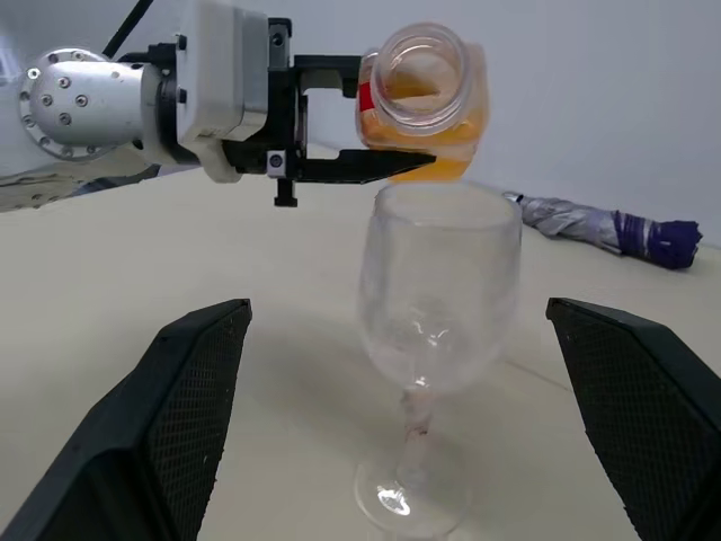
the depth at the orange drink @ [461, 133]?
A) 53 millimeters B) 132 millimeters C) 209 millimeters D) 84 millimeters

C)

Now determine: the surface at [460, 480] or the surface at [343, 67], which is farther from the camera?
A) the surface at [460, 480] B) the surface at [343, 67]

A)

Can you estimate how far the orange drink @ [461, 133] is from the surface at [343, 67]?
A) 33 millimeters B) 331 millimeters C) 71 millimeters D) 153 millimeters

C)

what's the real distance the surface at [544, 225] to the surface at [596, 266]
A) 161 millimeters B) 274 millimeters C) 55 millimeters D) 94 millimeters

D)

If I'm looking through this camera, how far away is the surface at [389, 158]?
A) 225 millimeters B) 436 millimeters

A)

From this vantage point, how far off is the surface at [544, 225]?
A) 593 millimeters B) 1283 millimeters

A)

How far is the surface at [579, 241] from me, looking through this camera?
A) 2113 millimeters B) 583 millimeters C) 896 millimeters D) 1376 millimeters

B)

